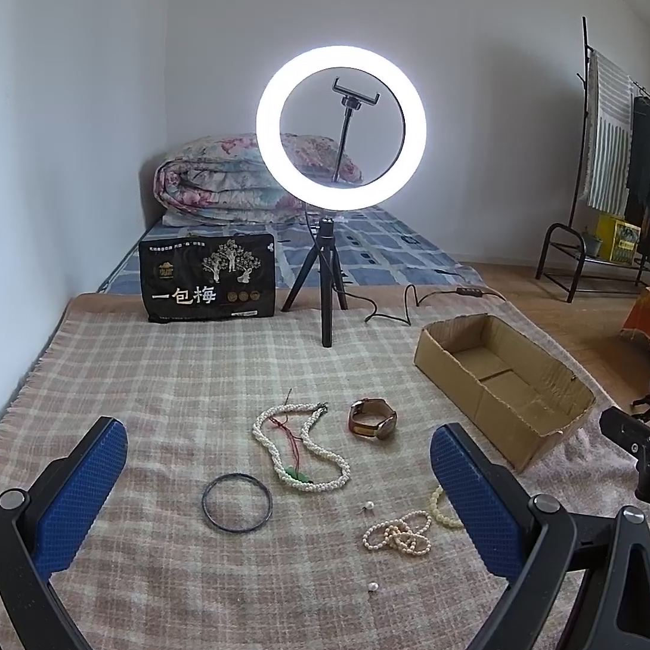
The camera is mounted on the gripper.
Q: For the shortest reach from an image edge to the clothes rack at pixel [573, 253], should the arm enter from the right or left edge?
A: right
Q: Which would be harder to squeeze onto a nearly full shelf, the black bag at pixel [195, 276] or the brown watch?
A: the black bag
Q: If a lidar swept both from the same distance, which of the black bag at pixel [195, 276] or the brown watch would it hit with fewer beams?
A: the brown watch
